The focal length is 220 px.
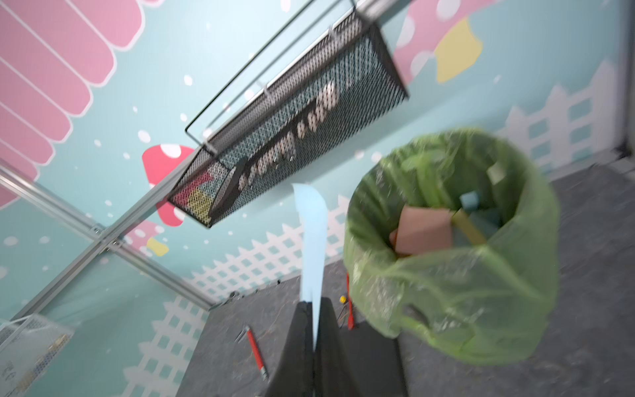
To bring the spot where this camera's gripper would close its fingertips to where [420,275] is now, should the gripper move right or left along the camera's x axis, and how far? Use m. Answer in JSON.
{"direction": "right", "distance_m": 0.096}

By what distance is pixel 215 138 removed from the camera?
1.467ft

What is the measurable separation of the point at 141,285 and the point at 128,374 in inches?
8.85

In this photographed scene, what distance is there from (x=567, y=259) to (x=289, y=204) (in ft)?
1.68

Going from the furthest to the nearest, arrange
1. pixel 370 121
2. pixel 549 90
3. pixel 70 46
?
pixel 70 46 → pixel 549 90 → pixel 370 121

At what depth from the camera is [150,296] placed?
0.74 metres

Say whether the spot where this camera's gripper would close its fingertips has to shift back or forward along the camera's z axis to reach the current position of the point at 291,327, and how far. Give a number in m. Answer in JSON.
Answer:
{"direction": "back", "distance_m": 0.018}

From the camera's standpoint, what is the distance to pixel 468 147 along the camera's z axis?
29.8 centimetres

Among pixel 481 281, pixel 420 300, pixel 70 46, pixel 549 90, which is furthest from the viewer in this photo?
pixel 70 46

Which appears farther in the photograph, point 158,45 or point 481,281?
point 158,45

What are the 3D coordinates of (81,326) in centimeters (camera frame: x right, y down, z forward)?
(-61.4, 33.2, 58.8)

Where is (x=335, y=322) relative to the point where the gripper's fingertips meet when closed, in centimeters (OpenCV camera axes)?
(0.8, -0.6, -1.4)

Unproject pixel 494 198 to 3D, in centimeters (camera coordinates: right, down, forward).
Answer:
(24.7, 0.8, 30.1)

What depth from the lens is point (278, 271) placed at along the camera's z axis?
2.400 feet

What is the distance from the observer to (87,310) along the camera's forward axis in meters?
0.61

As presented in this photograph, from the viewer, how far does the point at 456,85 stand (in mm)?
383

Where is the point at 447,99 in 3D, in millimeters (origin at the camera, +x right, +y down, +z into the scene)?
(241, -155, 397)

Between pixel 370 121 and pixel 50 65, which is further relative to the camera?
pixel 50 65

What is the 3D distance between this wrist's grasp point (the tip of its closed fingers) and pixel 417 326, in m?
0.18

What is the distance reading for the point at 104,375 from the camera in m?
0.59

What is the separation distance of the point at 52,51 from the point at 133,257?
55.1 cm

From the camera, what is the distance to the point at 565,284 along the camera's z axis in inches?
12.66

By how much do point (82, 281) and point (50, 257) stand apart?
93 millimetres

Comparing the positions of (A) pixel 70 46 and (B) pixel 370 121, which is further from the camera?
(A) pixel 70 46

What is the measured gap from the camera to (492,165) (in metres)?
0.29

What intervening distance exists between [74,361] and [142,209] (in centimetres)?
38.2

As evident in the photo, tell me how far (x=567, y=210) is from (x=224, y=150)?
2.050ft
